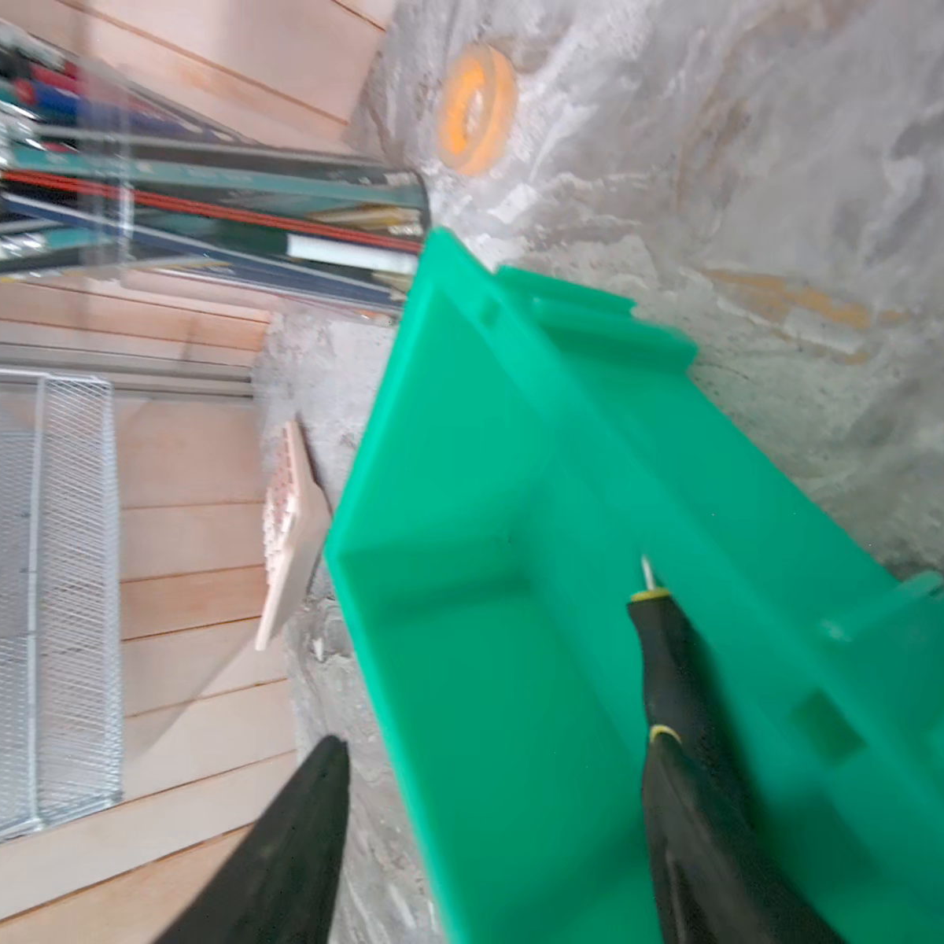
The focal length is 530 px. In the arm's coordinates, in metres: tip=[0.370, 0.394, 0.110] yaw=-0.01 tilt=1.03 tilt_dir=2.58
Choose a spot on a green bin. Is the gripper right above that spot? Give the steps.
Green bin: at (511, 506)
Where the gripper would land: (759, 653)
Error right in the image ≈ -0.094 m
Error up in the image ≈ 0.034 m
Image right, in the arm's axes = (cos(yaw), sin(yaw)) = (cos(-0.01), sin(-0.01)) = (1.000, -0.010)
Image up, in the arm's axes = (-sin(yaw), cos(yaw)) = (0.010, 1.000)
Move = error right × image right + error up × image up = -0.094 × (1.000, -0.010) + 0.034 × (0.010, 1.000) = (-0.094, 0.035) m
Target = tip + move = (0.370, 0.394) + (-0.094, 0.035) = (0.276, 0.429) m
Length of the move = √((-0.094)² + 0.035²) = 0.100 m
Lined up (within 0.02 m)? 0.100 ≥ 0.02, so no
